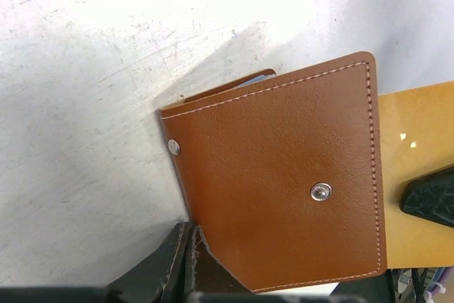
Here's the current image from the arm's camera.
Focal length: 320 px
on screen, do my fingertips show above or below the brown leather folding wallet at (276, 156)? below
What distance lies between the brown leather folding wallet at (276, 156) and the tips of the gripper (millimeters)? 54
